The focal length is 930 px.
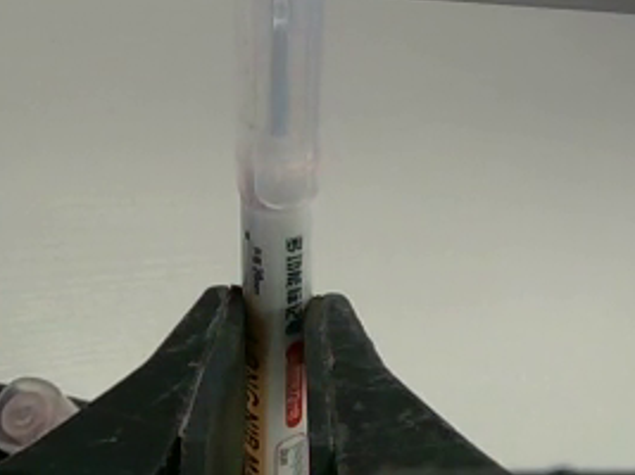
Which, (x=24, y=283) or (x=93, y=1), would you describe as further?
(x=93, y=1)

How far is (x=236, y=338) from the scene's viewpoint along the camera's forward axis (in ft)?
0.454

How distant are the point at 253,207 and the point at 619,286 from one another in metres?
0.325

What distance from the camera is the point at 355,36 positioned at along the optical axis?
1.440 ft

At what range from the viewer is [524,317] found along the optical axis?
0.385m

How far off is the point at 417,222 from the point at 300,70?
26.9 centimetres

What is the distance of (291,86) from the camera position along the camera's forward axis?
0.125 metres

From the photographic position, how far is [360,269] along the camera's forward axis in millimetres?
359

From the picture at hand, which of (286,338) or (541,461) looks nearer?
(286,338)

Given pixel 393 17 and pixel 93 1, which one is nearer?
pixel 93 1

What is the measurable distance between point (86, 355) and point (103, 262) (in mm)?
35

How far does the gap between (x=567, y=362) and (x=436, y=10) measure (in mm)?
202

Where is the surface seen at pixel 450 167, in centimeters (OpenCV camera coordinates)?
(6.0, -3.2, 41.8)

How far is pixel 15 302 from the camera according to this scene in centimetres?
28.8

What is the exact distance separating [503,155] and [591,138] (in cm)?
6.9

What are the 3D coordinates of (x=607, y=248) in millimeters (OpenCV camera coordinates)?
(136, 5, 436)

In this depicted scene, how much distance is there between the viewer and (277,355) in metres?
0.142

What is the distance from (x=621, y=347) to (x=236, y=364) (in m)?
0.299

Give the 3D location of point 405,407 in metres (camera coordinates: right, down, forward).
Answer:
(0.009, 0.017, 0.095)

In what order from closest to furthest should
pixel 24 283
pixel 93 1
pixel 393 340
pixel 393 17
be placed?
1. pixel 24 283
2. pixel 393 340
3. pixel 93 1
4. pixel 393 17

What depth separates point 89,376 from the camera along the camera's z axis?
0.285 m

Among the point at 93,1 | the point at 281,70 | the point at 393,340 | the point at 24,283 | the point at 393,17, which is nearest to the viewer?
the point at 281,70

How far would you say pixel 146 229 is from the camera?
0.326 meters
